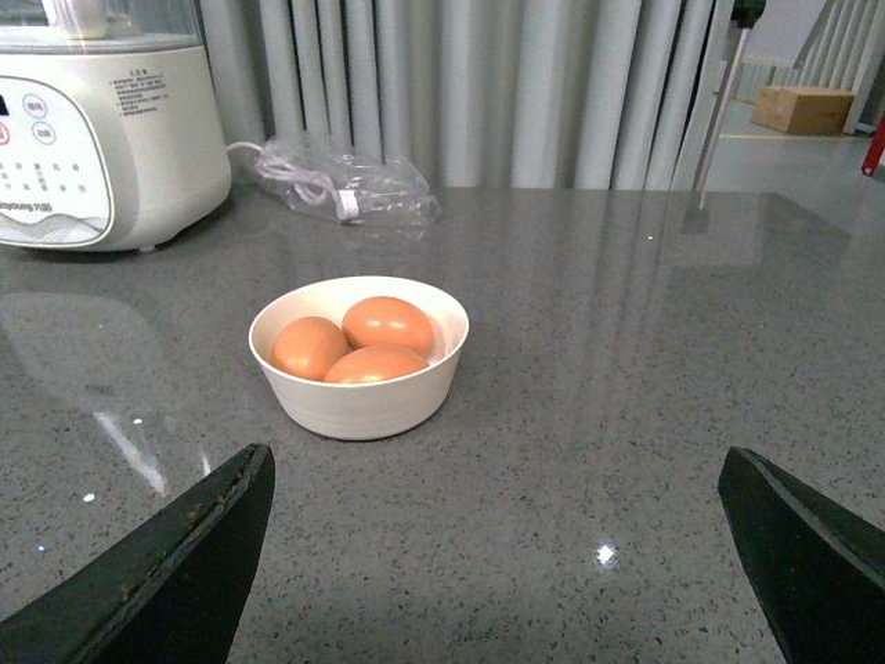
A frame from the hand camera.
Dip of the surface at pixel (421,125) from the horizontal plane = 88°
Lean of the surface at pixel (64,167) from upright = 1°
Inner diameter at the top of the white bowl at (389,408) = 11 centimeters
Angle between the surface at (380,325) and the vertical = 55°
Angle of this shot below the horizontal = 30°
